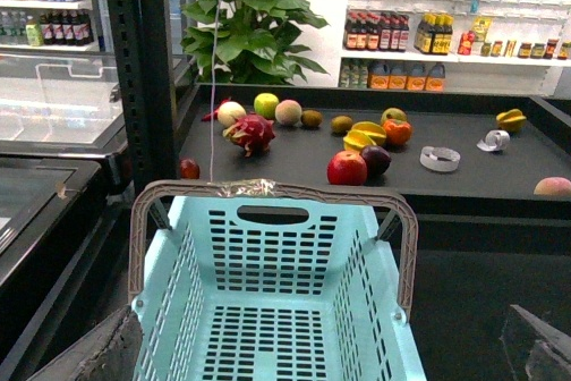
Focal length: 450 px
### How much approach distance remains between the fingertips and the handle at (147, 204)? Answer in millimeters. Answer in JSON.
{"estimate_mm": 336}

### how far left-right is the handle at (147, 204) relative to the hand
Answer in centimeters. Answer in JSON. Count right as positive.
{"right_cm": -13.5}

